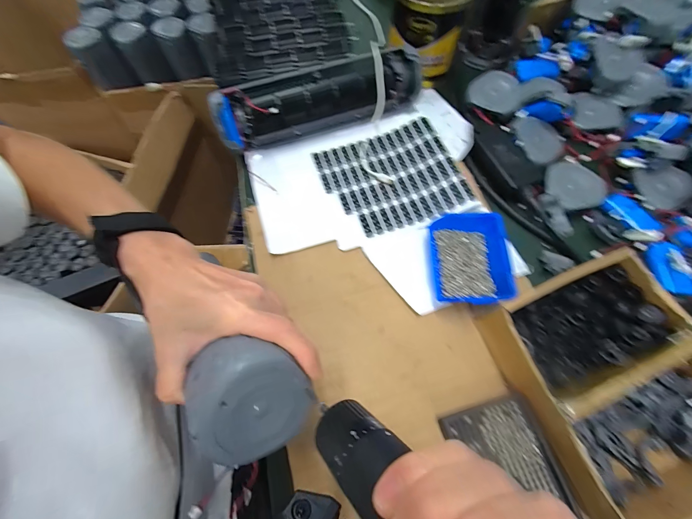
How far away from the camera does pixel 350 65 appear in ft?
1.376

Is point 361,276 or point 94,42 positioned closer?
point 361,276

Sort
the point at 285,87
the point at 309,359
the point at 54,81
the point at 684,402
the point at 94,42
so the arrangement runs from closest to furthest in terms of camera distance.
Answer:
1. the point at 309,359
2. the point at 684,402
3. the point at 285,87
4. the point at 94,42
5. the point at 54,81

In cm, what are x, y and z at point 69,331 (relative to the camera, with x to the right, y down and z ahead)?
(-18.9, 4.9, 19.9)

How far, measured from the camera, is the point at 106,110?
79.4 cm

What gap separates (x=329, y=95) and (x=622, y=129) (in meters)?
0.436

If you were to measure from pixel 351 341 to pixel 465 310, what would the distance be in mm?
140

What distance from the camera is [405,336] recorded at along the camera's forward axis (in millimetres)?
339

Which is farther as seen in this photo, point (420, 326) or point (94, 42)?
point (94, 42)

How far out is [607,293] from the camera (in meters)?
0.319

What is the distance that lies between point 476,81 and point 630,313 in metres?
0.387

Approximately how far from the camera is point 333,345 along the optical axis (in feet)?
1.110

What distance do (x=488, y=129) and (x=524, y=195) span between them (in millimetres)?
117

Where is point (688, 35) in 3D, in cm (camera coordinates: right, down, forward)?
(49.0, -32.1, 41.7)

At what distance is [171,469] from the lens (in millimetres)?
222

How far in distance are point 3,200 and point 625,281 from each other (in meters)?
0.551

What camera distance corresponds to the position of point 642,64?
442 millimetres

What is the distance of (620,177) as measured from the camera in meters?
0.422

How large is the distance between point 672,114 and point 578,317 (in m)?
0.337

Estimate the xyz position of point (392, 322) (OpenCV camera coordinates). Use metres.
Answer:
(0.055, 0.074, 0.345)

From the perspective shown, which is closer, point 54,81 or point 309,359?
point 309,359

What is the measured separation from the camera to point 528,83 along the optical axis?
1.491ft

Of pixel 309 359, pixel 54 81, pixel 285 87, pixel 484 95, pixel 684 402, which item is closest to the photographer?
pixel 309 359
